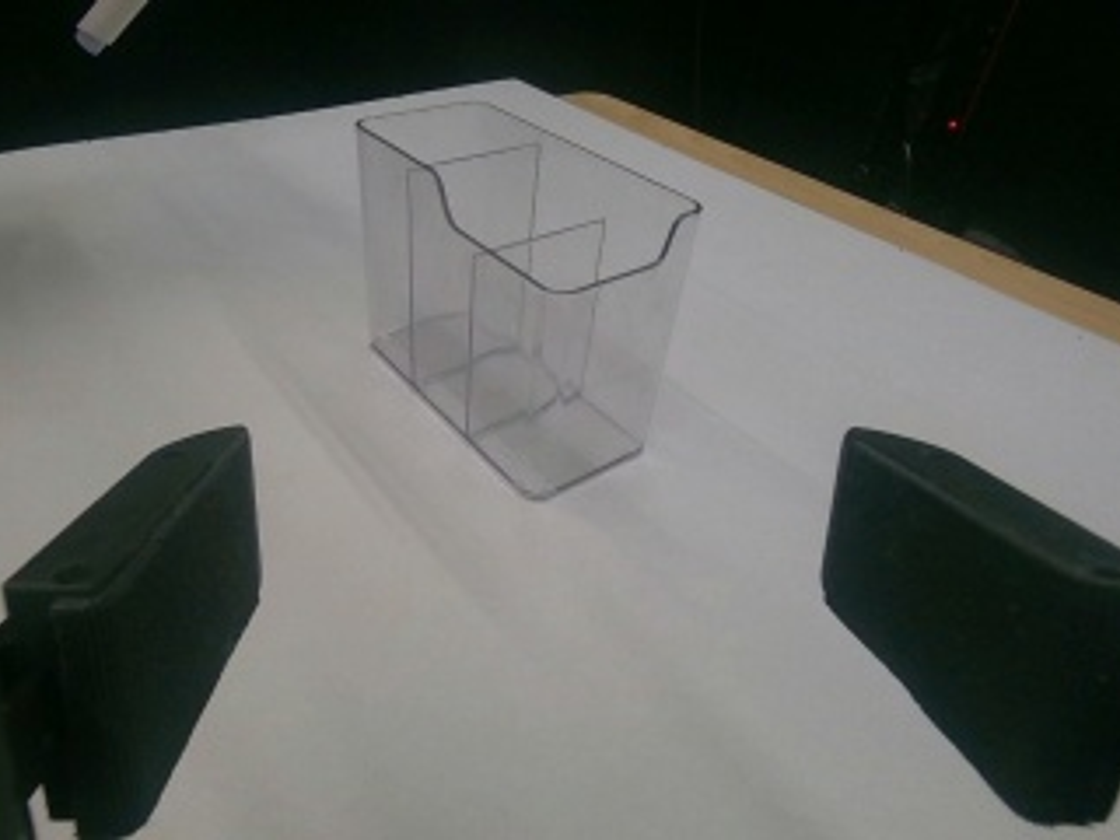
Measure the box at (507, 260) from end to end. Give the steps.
Real size ≈ 12.2 cm
Edges: (464, 436), (539, 130)
Size in the image = √((539 - 464)² + (436 - 130)²) = 315 px
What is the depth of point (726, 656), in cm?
22.9
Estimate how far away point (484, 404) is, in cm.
27.8
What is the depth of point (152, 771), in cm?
6.9
